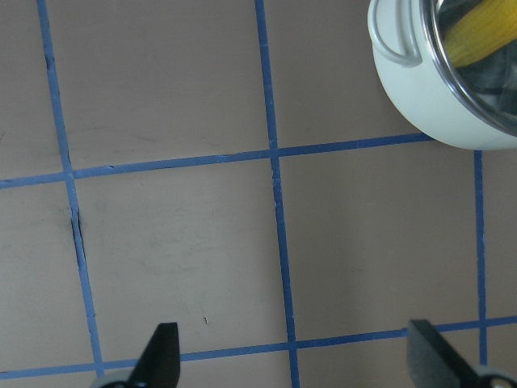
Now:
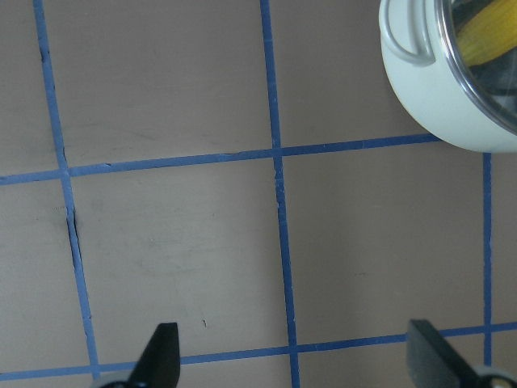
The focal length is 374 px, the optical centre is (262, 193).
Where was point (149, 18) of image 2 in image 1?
[150, 25]
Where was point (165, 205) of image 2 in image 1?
[166, 205]
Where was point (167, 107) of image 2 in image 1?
[167, 110]
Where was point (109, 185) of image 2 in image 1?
[112, 186]
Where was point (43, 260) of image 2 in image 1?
[48, 260]
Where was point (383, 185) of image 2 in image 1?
[377, 184]
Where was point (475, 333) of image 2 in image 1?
[470, 328]
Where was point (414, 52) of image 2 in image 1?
[402, 54]
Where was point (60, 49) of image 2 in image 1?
[65, 56]
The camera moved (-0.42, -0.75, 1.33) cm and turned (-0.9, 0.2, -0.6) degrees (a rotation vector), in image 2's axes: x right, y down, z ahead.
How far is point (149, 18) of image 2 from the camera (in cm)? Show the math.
Match in image 1: (150, 25)
Lens distortion: small
With the camera's turn undone = (150, 25) rotated by (0.9, -0.2, 0.6) degrees = (150, 17)
Disparity in x = 150 − 149 = 1 px, too small to triangulate
Estimated depth ≈ 40.1 cm
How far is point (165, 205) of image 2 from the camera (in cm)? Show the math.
Match in image 1: (166, 205)
Lens distortion: small
With the camera's turn undone = (166, 205) rotated by (0.9, -0.2, 0.6) degrees = (165, 198)
Disparity in y = 198 − 205 = -7 px, too small to triangulate
Estimated depth ≈ 42.8 cm
